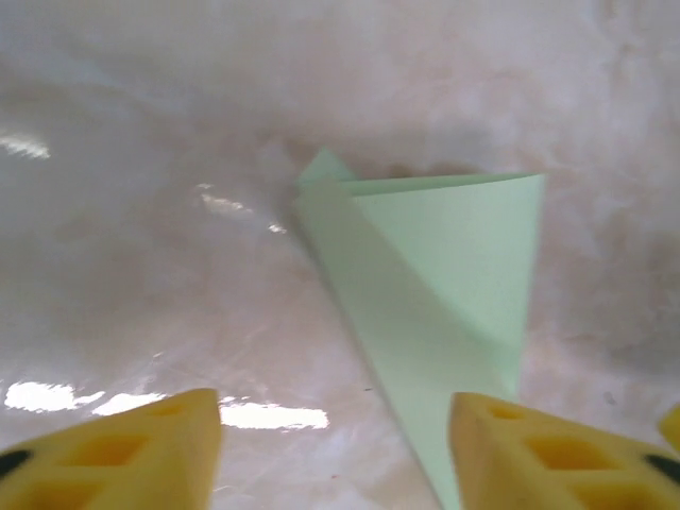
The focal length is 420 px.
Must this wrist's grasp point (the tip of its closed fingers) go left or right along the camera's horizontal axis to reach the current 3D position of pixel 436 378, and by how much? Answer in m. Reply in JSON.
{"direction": "right", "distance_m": 0.040}

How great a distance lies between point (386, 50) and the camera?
12.9cm

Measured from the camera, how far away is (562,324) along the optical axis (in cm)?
19.1

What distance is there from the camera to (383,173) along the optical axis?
0.450 feet

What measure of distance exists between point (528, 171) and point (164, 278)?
5.45 inches

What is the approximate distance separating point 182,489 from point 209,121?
0.087 m

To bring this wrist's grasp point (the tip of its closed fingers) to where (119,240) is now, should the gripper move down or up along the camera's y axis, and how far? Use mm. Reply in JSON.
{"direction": "up", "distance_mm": 39}

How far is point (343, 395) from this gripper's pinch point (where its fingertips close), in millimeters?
56

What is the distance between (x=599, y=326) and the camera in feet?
0.667

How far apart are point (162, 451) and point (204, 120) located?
8.2 centimetres

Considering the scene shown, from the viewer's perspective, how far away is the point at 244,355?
0.130m

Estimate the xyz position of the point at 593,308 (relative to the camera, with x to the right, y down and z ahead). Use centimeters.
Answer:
(12.4, 2.4, 19.8)

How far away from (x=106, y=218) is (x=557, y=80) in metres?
0.166

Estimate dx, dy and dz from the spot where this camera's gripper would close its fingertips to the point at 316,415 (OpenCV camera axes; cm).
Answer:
(-0.7, 2.0, 5.1)

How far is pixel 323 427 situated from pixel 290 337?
38mm

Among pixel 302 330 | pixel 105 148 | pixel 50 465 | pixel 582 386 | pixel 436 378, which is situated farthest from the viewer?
pixel 582 386

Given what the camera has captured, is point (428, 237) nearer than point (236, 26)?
No

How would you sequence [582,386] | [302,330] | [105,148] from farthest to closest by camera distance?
1. [582,386]
2. [302,330]
3. [105,148]

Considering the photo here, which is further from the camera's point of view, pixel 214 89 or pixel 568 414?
pixel 568 414

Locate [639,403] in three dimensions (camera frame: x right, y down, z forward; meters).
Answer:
(0.172, 0.081, 0.232)

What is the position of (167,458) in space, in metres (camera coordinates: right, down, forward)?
(-0.027, 0.032, 0.067)

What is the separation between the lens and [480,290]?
0.166 meters

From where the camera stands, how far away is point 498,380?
0.592 ft

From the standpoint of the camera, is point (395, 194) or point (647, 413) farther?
point (647, 413)

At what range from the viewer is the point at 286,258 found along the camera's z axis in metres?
0.129

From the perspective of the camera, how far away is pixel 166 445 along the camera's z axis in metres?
0.067

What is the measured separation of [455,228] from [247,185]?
0.078 metres
